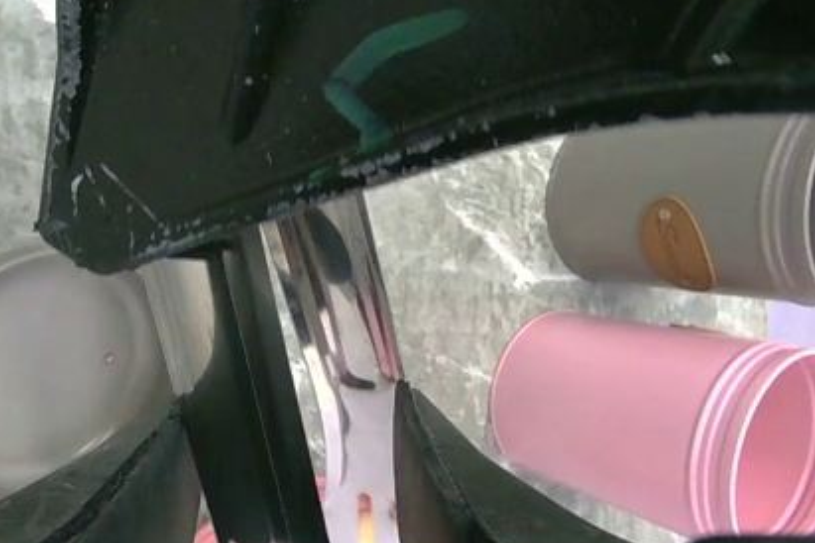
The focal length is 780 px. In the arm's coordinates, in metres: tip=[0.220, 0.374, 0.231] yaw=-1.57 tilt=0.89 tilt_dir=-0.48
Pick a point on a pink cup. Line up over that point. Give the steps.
Pink cup: pixel (702, 431)
Spot straight below the gripper: (69, 300)
Error right in the image ≈ 0.249 m
Error up in the image ≈ -0.060 m
Image right, in the arm's axes = (cos(yaw), sin(yaw)) = (cos(-1.57), sin(-1.57)) = (0.001, -1.000)
Image up, in the arm's axes = (-sin(yaw), cos(yaw)) = (1.000, 0.001)
Move = error right * image right + error up * image up = 0.249 * (0.001, -1.000) + (-0.060) * (1.000, 0.001) = (-0.060, -0.249) m
Goal = tip + move = (0.220, 0.374) + (-0.060, -0.249) = (0.160, 0.125) m
Length of the move = sqrt((-0.060)^2 + (-0.249)^2) = 0.256 m
Lined up to begin with (within 0.02 m)? 0.256 >= 0.02, so no
